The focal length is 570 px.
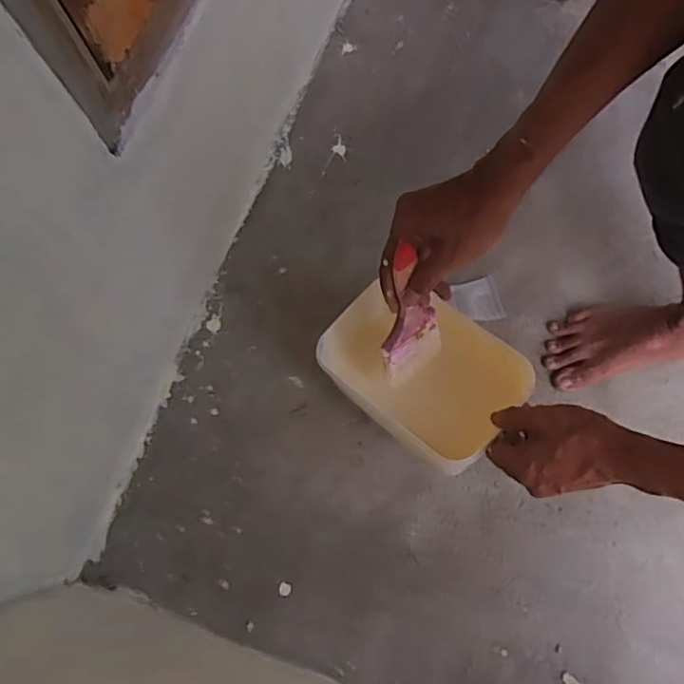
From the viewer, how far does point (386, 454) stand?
67.3 cm

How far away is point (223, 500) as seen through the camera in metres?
0.66

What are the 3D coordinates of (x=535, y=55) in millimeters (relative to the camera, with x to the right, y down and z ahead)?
(272, -403, 797)

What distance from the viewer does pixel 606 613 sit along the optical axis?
637 mm

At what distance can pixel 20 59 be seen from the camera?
0.33 meters

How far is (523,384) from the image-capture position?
0.61 m

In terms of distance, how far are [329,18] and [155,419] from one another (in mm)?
582

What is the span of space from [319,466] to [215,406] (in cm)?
14.4

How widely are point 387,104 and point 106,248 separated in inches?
18.41

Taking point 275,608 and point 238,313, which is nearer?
point 275,608

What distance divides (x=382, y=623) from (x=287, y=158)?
582 mm

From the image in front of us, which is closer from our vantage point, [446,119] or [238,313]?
[238,313]

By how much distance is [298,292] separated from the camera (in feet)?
2.34

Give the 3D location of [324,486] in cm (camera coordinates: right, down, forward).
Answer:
(-2.1, 17.1, 66.9)

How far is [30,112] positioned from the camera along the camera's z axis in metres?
0.35

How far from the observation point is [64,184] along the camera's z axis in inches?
15.85

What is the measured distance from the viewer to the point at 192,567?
0.63 meters

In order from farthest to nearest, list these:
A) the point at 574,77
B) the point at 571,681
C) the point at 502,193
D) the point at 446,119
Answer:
the point at 446,119
the point at 571,681
the point at 502,193
the point at 574,77

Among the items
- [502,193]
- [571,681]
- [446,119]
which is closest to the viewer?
[502,193]

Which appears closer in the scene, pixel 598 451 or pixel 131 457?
pixel 598 451

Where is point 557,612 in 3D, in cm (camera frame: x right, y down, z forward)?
(24.1, 30.3, 63.5)

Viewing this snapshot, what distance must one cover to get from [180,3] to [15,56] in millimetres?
192

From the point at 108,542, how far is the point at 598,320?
2.049 feet
